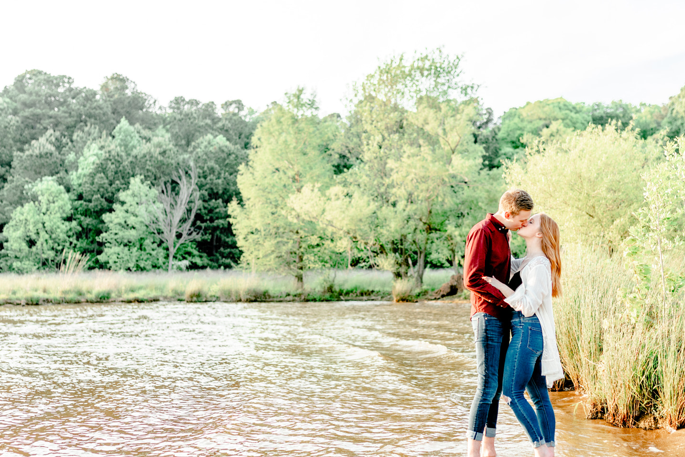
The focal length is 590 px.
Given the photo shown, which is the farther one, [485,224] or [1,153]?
[1,153]

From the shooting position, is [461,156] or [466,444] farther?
[461,156]

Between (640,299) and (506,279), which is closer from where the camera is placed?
(506,279)

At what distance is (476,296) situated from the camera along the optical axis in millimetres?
4774

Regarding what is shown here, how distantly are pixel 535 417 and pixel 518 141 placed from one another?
53.6 metres

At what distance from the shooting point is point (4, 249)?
41225mm

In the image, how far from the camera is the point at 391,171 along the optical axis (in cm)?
3039

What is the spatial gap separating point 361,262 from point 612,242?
20.7 m

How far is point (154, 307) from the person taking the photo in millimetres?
22787

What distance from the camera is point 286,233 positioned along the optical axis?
101ft

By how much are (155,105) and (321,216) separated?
47.2 meters

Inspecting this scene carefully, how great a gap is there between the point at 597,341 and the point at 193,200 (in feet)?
129

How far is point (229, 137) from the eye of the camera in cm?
5634

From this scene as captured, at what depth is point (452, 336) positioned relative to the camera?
44.8 feet

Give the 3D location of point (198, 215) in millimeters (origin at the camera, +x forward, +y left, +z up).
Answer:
(45862, 10971, 957)

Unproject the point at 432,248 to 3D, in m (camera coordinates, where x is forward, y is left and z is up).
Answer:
(30.34, -4.60, -1.02)

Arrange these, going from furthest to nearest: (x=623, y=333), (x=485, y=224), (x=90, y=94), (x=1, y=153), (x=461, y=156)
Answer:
(x=90, y=94)
(x=1, y=153)
(x=461, y=156)
(x=623, y=333)
(x=485, y=224)

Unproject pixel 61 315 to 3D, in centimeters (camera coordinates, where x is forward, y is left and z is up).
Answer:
(1895, 889, -277)

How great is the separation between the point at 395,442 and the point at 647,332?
3.01 m

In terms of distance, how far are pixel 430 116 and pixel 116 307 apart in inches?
672

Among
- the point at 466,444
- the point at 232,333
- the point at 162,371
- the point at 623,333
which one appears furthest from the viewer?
the point at 232,333

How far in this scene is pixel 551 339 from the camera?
15.4ft

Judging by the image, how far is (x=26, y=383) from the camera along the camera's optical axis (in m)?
8.52
